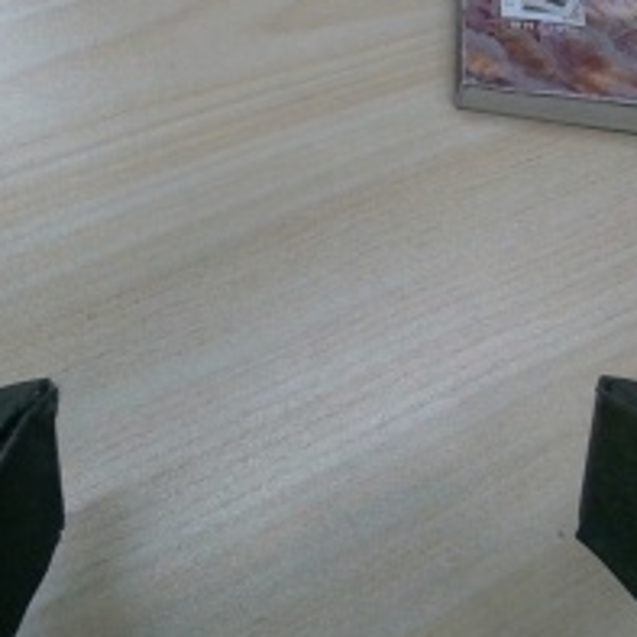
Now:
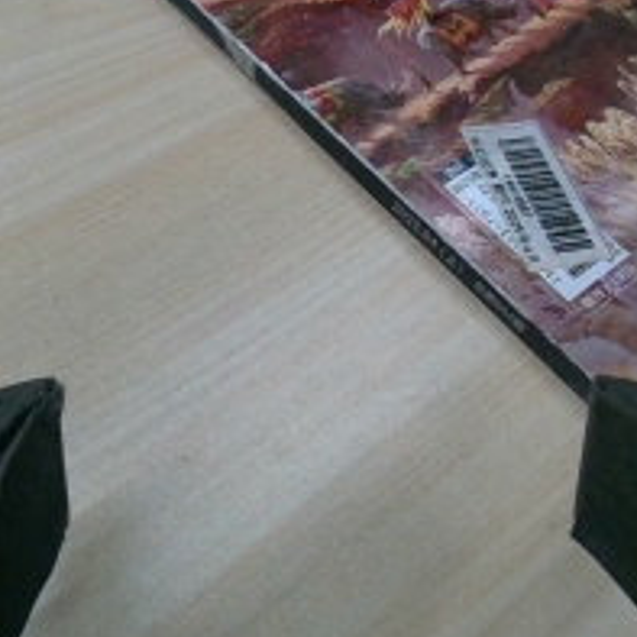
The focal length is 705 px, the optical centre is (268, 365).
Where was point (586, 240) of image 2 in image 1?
moved
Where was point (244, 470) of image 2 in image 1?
out of view
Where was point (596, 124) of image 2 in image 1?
out of view
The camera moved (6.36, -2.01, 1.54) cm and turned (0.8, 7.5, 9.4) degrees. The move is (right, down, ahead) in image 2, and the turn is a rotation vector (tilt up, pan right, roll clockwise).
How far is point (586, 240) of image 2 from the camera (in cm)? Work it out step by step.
Match in image 1: it moved, so can't triangulate
Depth ≈ 14.5 cm
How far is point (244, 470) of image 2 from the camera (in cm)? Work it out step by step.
Match in image 1: out of view, so can't triangulate
Depth ≈ 12.3 cm
